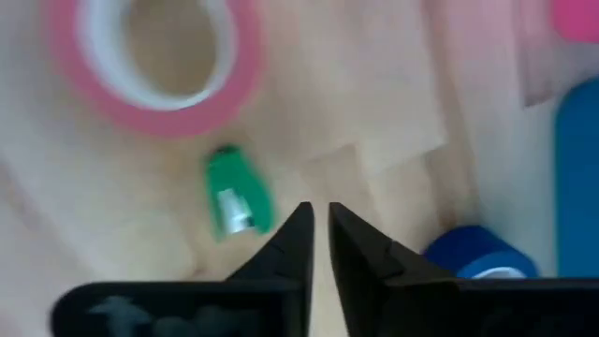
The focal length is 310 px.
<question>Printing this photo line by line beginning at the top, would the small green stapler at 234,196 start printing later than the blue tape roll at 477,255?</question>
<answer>no</answer>
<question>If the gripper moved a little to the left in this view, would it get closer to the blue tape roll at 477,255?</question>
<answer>no</answer>
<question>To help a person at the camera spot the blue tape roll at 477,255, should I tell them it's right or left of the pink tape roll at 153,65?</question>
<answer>right</answer>
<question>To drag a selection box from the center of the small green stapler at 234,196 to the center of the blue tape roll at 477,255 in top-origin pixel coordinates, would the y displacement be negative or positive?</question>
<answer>positive</answer>
